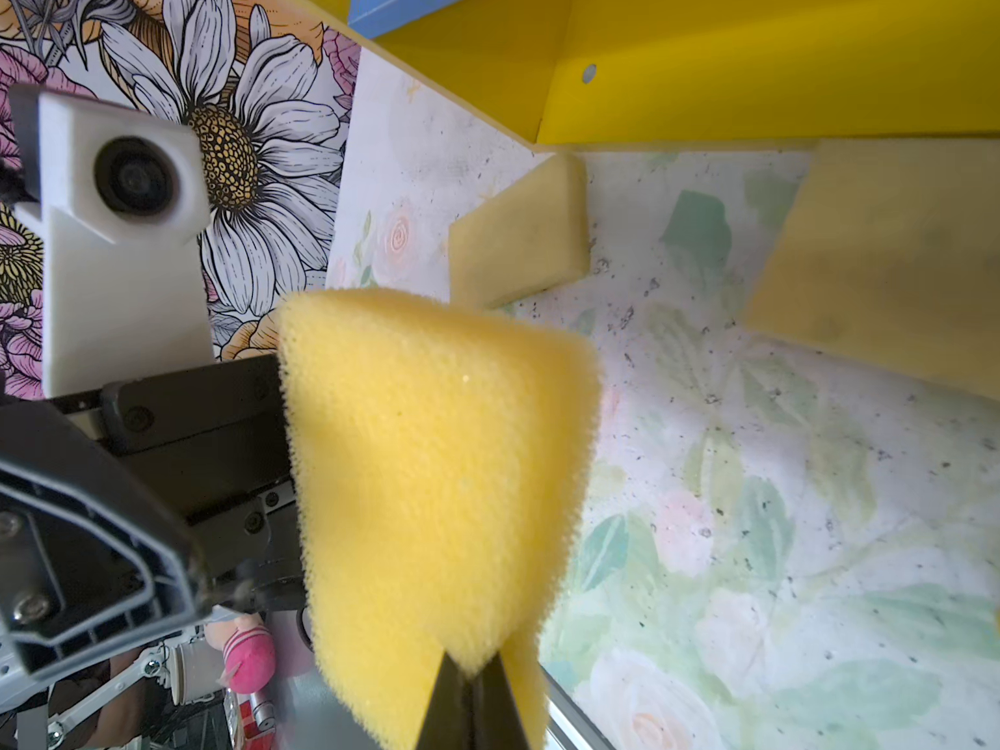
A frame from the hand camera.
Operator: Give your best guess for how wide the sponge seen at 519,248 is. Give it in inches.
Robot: 2.9 in
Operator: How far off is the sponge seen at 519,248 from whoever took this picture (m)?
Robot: 0.289 m
